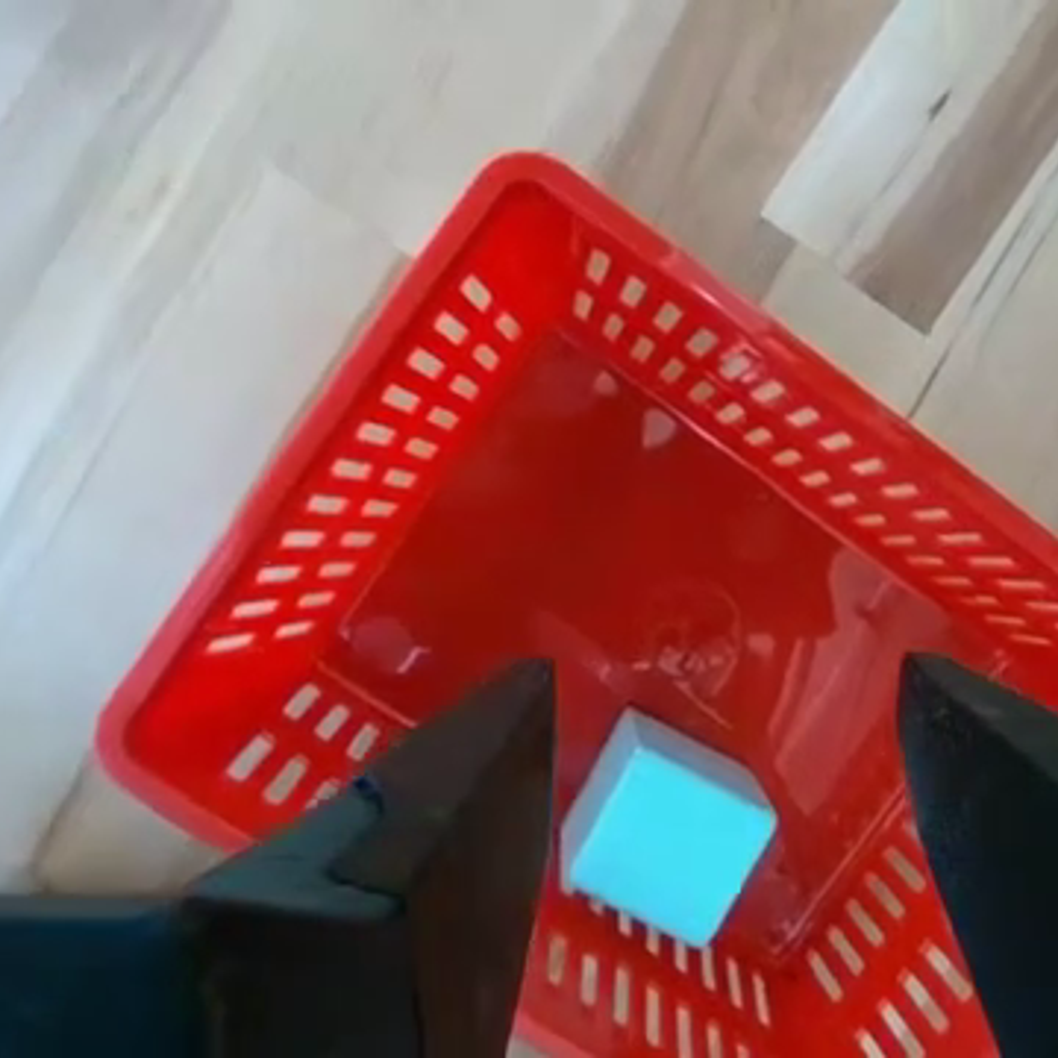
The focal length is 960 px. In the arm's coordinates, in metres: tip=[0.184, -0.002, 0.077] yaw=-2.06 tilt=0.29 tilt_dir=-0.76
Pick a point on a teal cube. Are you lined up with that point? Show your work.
Teal cube: at (668, 830)
Spot straight below the gripper: (668, 596)
Offset right in the picture ≈ -0.003 m
Offset up in the picture ≈ -0.040 m
Picture right, in the arm's axes = (cos(yaw), sin(yaw)) = (cos(-2.06), sin(-2.06)) = (-0.470, -0.883)
Picture up, in the arm's axes = (-sin(yaw), cos(yaw)) = (0.883, -0.470)
Move = offset right × picture right + offset up × picture up = -0.003 × (-0.470, -0.883) + (-0.040) × (0.883, -0.470) = (-0.034, 0.021) m
New position = tip + move = (0.184, -0.002) + (-0.034, 0.021) = (0.150, 0.019) m
Distance to move = √((-0.034)² + 0.021²) = 0.040 m
Lined up (within 0.02 m)? 0.040 ≥ 0.02, so no
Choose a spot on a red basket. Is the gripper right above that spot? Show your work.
Red basket: at (295, 601)
Spot straight below the gripper: (668, 596)
Offset right in the picture ≈ -0.069 m
Offset up in the picture ≈ 0.004 m
Picture right, in the arm's axes = (cos(yaw), sin(yaw)) = (cos(-2.06), sin(-2.06)) = (-0.470, -0.883)
Picture up, in the arm's axes = (-sin(yaw), cos(yaw)) = (0.883, -0.470)
Move = offset right × picture right + offset up × picture up = -0.069 × (-0.470, -0.883) + 0.004 × (0.883, -0.470) = (0.036, 0.059) m
New position = tip + move = (0.184, -0.002) + (0.036, 0.059) = (0.220, 0.057) m
Distance to move = √(0.036² + 0.059²) = 0.069 m
Lined up (within 0.02 m)? 0.069 ≥ 0.02, so no
